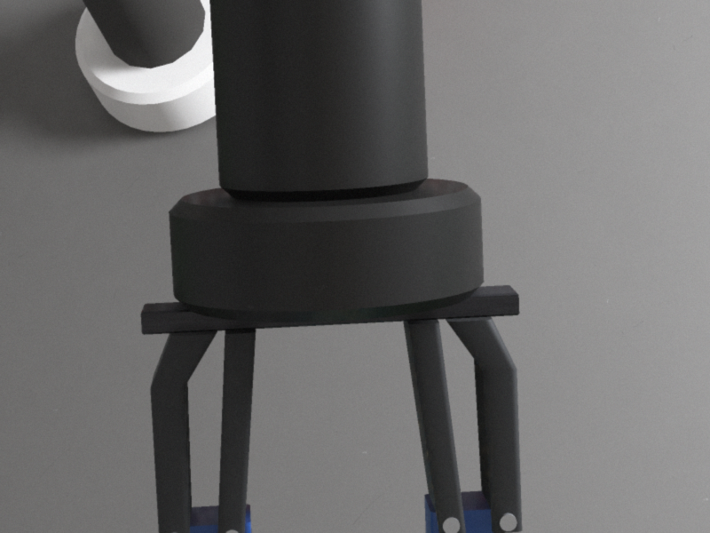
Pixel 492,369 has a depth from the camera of 506 mm.
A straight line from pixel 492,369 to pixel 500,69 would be 477 mm long.
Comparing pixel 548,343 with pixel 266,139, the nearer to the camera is pixel 266,139.
